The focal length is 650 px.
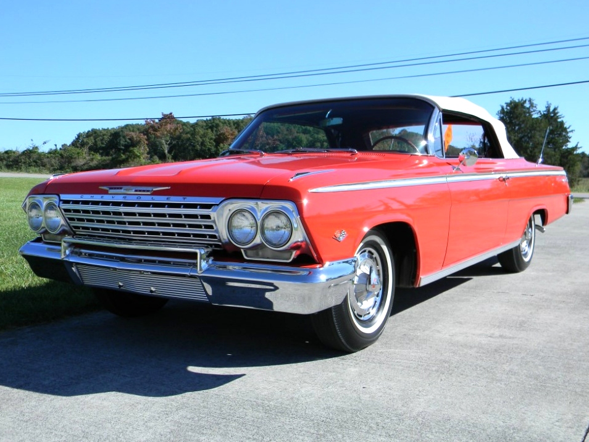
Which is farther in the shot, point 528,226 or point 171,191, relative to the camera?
point 528,226

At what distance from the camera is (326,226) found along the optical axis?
10.6ft

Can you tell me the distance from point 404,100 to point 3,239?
5901 mm

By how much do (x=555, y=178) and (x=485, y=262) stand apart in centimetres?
119

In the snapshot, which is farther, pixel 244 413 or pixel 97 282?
pixel 97 282

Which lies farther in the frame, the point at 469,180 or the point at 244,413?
the point at 469,180

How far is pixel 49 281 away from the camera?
5.61 meters

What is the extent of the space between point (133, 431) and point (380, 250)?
182 centimetres

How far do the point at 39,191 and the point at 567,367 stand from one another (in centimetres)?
323

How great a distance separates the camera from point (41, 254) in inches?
153

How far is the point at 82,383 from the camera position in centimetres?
326

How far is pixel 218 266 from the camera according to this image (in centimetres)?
324

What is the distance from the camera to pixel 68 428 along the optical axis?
2.72 metres

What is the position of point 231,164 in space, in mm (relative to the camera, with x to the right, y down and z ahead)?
(-370, -333, 3818)

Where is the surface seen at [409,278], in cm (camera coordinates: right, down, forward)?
(75, 37, 418)

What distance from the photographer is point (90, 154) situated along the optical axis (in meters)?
48.2

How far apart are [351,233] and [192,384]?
112 cm

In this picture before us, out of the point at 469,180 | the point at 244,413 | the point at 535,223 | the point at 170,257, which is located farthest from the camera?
the point at 535,223

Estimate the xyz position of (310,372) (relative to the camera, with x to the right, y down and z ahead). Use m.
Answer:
(0.08, 0.81, 3.45)

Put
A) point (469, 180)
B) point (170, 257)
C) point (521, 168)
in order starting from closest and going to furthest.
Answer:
point (170, 257) < point (469, 180) < point (521, 168)

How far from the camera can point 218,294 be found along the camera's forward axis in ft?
10.6

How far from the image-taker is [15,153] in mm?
48489

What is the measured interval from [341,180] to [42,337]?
2175 mm
